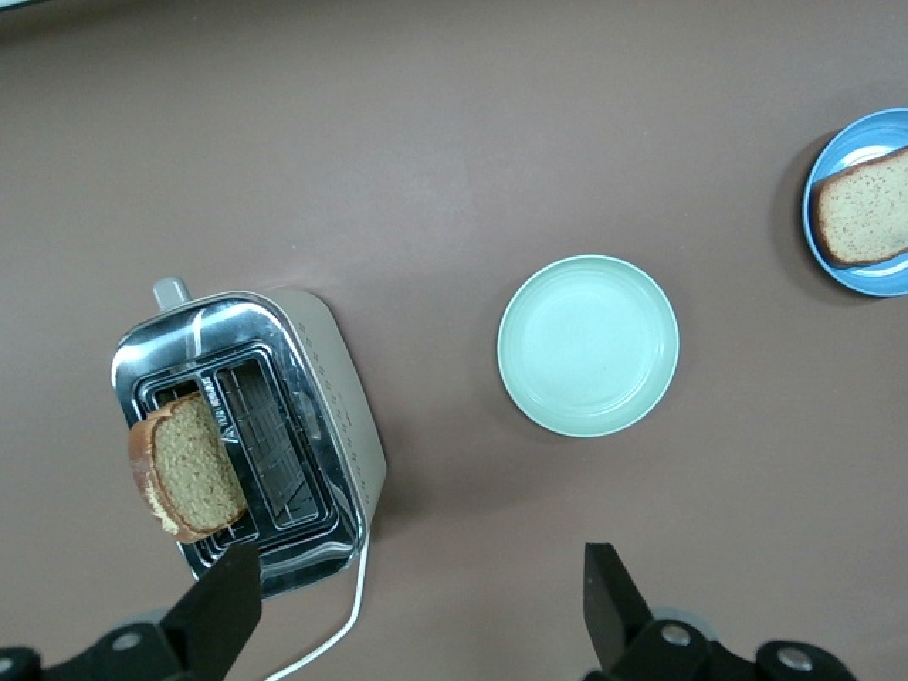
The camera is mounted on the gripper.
Operator: Check whether the slice at (185,474) lies right of the TCP. Answer yes or no.
Robot: no
Operator: Going 0.1 meters along the direction the fingers point: short of the toaster at (266,358) still? Answer yes or no.
Robot: yes
Operator: Along the tool's pointing axis, how far past the tip is the slice at (185,474), in meters?
Robot: 0.242 meters
Operator: left/right + up/down from the tool axis to the toaster at (266,358)
I need it in meters.
Robot: left: 0.140 meters, up: 0.030 meters
